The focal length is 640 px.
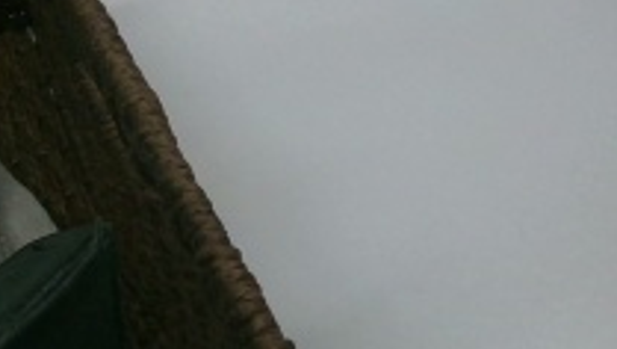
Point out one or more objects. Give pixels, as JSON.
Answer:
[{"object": "basket", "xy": [163, 282]}]

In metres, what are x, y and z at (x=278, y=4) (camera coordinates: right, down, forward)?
(-0.017, -0.101, 0.391)

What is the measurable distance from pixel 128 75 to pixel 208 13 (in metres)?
0.25

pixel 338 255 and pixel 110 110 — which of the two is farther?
pixel 338 255

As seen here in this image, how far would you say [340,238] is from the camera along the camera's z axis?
0.895 ft

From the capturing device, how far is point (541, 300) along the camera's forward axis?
0.833 ft

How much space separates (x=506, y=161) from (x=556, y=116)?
4.8 centimetres

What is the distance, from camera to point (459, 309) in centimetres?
25.1

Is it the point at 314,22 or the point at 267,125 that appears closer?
the point at 267,125

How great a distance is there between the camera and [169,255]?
5.76 inches

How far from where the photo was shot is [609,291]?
25.8 cm

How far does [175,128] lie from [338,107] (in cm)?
8.1

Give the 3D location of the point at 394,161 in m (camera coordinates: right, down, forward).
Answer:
(0.041, -0.006, 0.305)

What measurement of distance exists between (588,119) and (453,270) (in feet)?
0.43

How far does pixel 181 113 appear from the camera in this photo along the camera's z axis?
1.058 feet

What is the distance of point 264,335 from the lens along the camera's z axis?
0.10 metres

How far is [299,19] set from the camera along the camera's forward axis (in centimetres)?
38.1

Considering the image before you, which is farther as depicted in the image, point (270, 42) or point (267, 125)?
point (270, 42)
